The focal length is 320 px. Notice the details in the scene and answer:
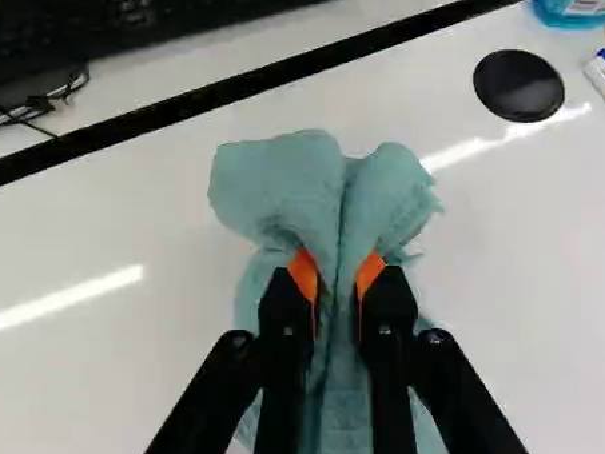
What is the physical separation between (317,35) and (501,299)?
12.28 inches

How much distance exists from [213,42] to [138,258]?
23.3cm

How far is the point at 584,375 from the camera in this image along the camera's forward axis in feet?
0.73

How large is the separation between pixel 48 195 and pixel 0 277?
3.04 inches

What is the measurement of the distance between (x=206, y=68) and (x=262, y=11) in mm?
86

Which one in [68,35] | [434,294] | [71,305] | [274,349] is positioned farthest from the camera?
[68,35]

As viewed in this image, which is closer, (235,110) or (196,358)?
(196,358)

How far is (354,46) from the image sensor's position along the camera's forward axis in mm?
328

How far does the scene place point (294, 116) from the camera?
1.013 ft

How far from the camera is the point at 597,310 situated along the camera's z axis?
23.2 centimetres

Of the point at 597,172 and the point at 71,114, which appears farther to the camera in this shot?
the point at 71,114

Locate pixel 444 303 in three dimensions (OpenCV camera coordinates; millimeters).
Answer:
(113, 61, 248)

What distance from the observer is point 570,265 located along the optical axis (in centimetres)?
24.3

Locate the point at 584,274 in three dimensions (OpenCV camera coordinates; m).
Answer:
(0.232, 0.040, 0.240)

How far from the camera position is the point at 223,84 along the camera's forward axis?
32.6 cm

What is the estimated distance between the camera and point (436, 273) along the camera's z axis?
0.837 feet

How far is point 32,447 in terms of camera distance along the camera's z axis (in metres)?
0.26

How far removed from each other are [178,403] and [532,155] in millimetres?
323

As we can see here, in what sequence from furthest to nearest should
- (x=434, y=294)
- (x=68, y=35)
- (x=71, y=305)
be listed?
1. (x=68, y=35)
2. (x=71, y=305)
3. (x=434, y=294)

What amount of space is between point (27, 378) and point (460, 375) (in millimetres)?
317

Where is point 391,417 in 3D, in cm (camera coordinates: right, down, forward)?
(2.7, 5.7, 9.8)

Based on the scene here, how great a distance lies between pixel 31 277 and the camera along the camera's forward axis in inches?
11.58

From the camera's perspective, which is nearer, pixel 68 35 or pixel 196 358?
pixel 196 358
